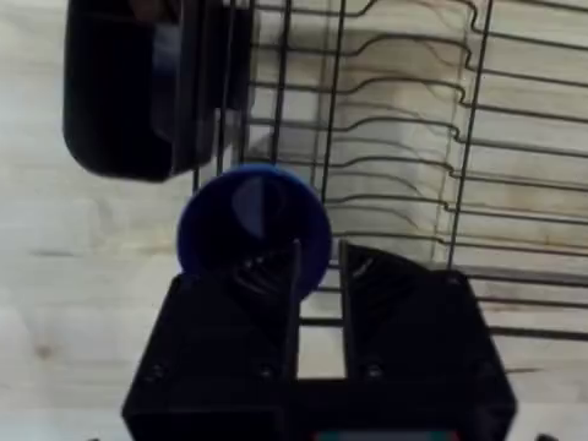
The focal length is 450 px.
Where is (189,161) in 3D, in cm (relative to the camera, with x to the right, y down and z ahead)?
(-5.5, -3.2, 24.0)

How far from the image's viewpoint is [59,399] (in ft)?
1.264

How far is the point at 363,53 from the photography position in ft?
1.115

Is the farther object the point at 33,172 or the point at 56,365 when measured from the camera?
the point at 56,365

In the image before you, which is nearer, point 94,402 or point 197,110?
point 197,110

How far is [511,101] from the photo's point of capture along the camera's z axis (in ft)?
1.162

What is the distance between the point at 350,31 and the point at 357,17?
1.1 cm

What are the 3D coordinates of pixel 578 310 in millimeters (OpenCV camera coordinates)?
(259, 82, 397)

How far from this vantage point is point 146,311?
37.4 centimetres

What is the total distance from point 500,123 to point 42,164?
1.182 ft

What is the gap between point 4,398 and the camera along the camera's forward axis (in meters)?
0.382

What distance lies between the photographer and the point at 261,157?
35.2 cm

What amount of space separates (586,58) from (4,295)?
0.503 meters

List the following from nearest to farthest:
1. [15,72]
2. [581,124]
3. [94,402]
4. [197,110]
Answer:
[197,110] → [15,72] → [581,124] → [94,402]

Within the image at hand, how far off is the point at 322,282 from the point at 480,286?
13.9 cm

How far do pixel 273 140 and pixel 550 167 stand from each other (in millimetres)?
233

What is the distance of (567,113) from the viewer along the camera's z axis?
0.359 metres

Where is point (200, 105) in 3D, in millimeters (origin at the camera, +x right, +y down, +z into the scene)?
(-52, -64, 250)

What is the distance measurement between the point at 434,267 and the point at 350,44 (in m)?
0.195

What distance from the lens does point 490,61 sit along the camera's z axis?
34.7cm

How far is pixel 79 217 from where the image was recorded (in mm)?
355

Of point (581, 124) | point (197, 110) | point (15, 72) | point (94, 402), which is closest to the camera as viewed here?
point (197, 110)
